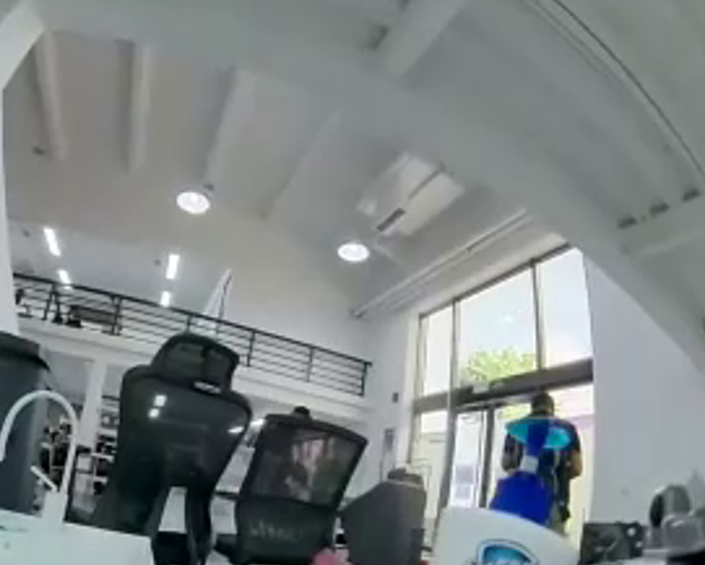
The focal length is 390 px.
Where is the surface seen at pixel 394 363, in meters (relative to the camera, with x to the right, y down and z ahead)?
(0.785, 1.420, 7.307)

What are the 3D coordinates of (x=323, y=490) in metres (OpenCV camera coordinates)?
(-0.082, 0.833, 1.464)

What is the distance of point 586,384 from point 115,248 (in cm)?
725.7

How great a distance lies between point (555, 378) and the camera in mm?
5095

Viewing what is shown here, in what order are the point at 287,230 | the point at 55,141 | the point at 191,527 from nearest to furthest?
the point at 191,527 → the point at 55,141 → the point at 287,230

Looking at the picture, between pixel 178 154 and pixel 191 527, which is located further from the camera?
pixel 178 154

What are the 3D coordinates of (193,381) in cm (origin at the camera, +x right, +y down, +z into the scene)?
(-50.0, 29.8, 116.6)

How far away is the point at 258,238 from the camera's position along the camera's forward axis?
7216mm

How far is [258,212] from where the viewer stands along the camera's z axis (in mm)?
7115

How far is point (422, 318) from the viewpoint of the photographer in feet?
24.993

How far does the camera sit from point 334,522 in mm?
1473

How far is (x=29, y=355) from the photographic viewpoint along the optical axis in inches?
37.75

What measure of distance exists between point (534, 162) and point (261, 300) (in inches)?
214.73

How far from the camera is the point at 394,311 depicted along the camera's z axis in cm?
781.0

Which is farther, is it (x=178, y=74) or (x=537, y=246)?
(x=537, y=246)

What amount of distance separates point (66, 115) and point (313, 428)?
6.542 meters

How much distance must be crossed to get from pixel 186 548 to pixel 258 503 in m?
0.372

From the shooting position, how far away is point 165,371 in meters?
1.121

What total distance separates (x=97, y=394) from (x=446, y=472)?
542.1 cm

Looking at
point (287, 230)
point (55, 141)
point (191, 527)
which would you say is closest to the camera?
point (191, 527)

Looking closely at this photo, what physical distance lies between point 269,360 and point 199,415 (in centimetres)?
561.4

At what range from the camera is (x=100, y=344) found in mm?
5240
